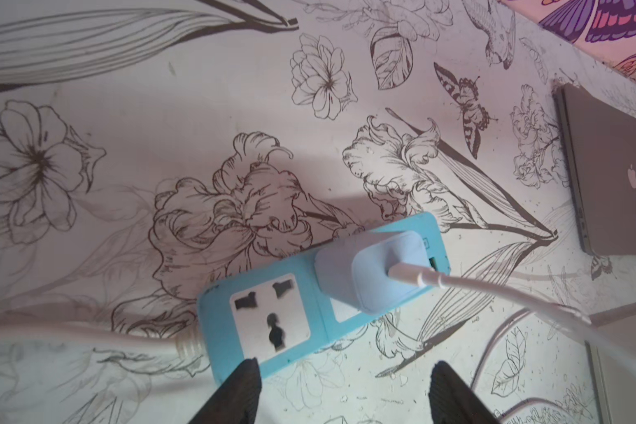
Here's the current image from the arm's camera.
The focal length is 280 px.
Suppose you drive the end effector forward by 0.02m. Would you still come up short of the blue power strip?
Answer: yes
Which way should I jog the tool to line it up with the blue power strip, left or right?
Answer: left
